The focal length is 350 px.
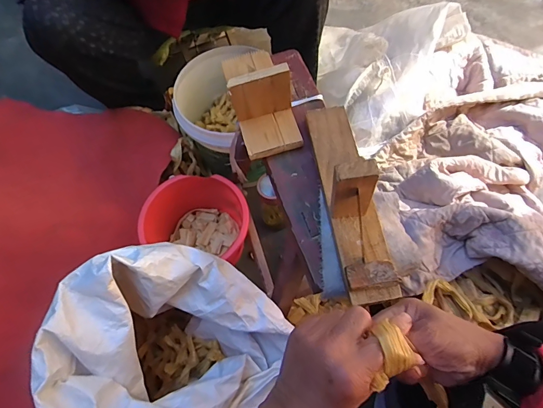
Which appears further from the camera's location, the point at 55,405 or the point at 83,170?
the point at 83,170

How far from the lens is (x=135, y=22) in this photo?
31.07 inches

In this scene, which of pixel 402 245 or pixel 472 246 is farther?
pixel 472 246

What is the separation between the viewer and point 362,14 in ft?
4.157

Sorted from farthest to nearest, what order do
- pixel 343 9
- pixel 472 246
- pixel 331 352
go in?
pixel 343 9, pixel 472 246, pixel 331 352

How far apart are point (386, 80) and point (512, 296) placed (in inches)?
22.20

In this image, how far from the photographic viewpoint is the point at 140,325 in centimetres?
70.3

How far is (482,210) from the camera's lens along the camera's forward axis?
0.626 meters

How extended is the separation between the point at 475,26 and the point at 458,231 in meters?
0.991

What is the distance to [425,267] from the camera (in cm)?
64.9

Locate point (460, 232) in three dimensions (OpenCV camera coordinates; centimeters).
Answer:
(36.2, 5.4, 65.9)

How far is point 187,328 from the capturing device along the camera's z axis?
68.7cm

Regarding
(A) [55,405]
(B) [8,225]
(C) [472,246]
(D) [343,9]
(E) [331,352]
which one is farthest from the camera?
(D) [343,9]

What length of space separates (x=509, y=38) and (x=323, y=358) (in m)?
1.449

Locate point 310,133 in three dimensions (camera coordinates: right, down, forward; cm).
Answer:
(5.6, -10.0, 49.5)

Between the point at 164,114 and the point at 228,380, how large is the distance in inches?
26.89

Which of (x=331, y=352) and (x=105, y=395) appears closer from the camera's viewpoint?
(x=331, y=352)

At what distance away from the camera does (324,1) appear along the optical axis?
2.392ft

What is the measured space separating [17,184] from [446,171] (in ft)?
3.313

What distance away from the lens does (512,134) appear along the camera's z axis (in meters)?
0.860

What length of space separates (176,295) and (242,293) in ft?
0.344

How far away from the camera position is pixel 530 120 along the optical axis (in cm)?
87.1

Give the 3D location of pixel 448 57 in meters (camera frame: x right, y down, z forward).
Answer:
(0.493, -0.407, 0.961)
